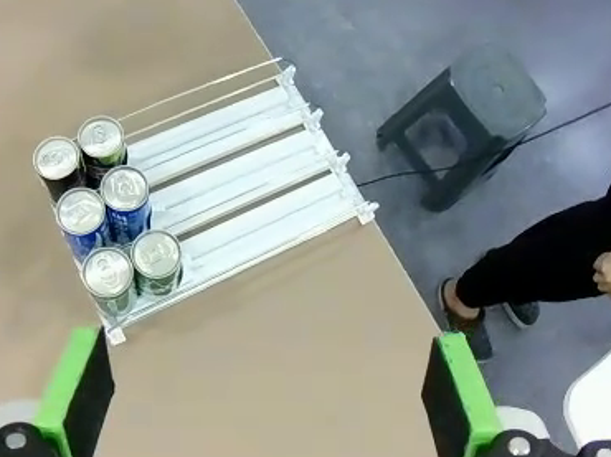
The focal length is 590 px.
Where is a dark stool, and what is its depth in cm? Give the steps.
Location: (484, 94)
Edges: (430, 84), (496, 164)
Size in the image = √((496 - 430)² + (164 - 84)²) = 104 px
Actual size ≈ 28.9 cm
Depth = focal length × actual size / size in the image = 590 × 28.9 / 104 = 164.0 cm
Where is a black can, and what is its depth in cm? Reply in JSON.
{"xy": [55, 160], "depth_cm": 62.8}
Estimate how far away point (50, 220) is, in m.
0.73
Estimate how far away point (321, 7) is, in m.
2.04
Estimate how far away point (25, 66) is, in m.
0.81
